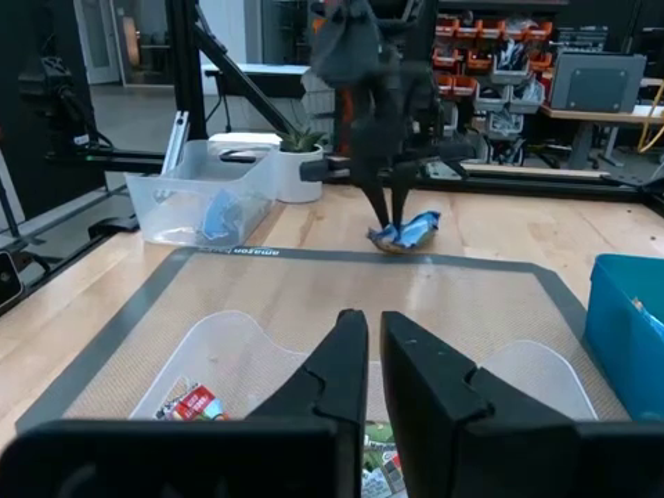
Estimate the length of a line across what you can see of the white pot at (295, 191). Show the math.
Real size ≈ 7.1 cm
Edges: (298, 154), (298, 202)
Apparent size = 202 - 154 = 48 px
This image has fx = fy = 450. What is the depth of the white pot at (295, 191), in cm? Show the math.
Distance from the camera = focal length · real size / apparent size = 450 · 7.1 / 48 = 66.6 cm
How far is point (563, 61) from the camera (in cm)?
204.4
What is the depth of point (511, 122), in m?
2.186
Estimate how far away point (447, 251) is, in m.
0.540
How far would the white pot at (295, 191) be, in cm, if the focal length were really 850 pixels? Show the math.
Distance from the camera = focal length · real size / apparent size = 850 · 7.1 / 48 = 125.7 cm
